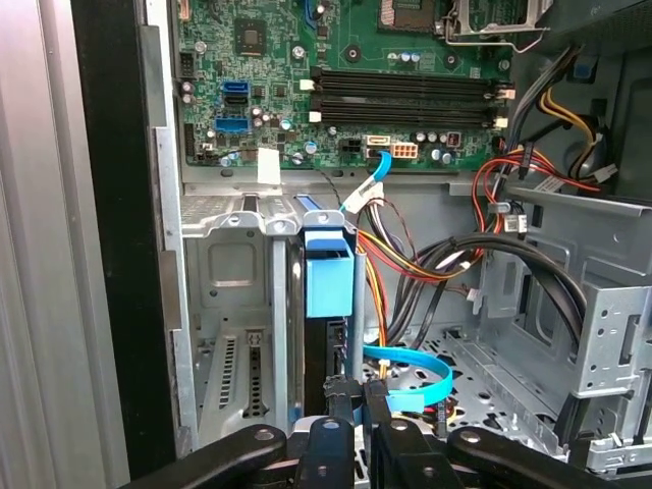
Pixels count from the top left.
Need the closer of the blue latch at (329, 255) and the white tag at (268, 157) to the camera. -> Closer: the blue latch
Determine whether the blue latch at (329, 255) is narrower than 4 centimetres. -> Yes
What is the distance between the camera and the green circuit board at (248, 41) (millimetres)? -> The depth is 273 millimetres.
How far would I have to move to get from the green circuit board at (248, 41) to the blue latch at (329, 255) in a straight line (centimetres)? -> Estimated: 18.2 centimetres.
